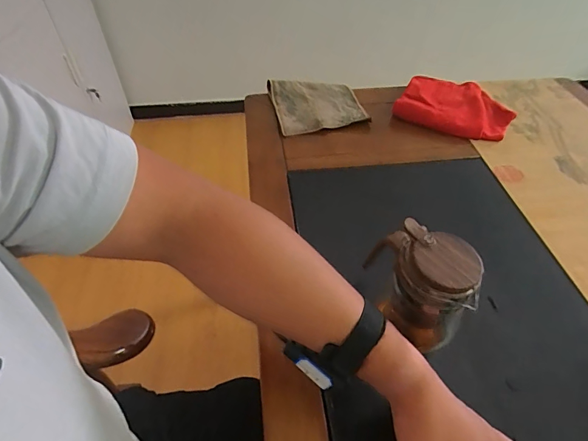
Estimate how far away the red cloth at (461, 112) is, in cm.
79.6
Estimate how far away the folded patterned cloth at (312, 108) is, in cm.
79.4
